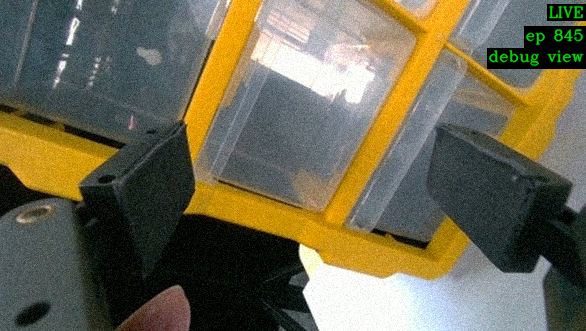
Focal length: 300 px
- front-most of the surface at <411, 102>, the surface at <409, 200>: The surface at <411, 102>
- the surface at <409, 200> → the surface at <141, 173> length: 17.0 centimeters
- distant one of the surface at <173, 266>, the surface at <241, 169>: The surface at <173, 266>
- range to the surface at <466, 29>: 15.7 centimeters
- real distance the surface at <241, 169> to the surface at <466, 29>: 13.9 centimeters
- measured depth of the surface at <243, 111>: 14.3 centimeters
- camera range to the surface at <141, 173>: 7.3 centimeters
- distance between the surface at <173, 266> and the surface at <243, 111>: 113.6 centimeters
